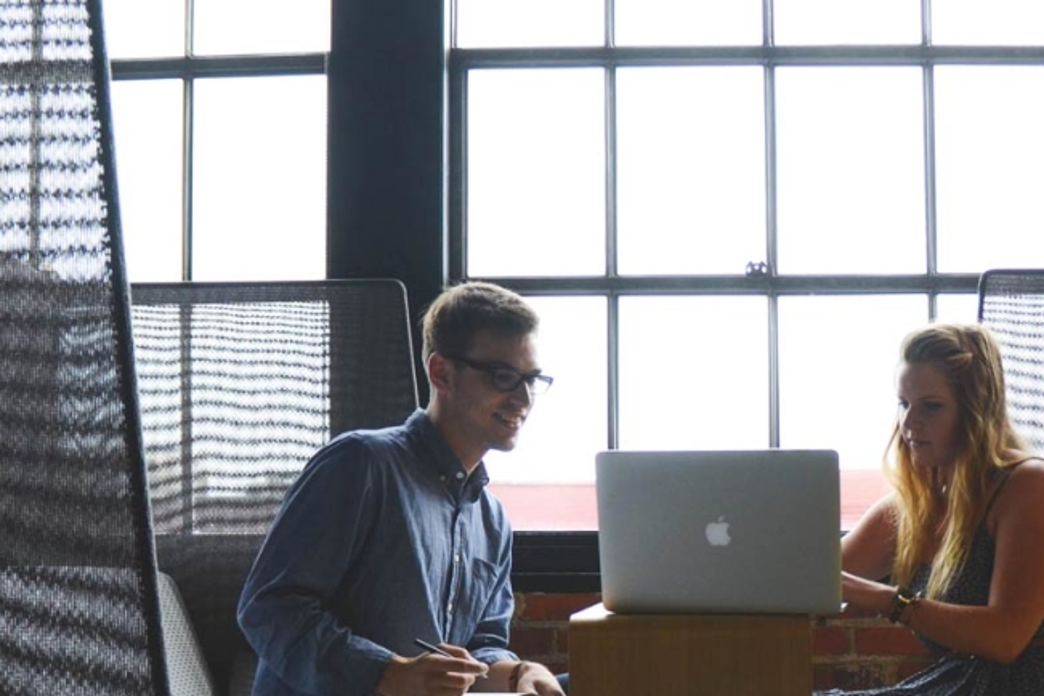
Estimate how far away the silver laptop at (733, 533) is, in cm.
196.1
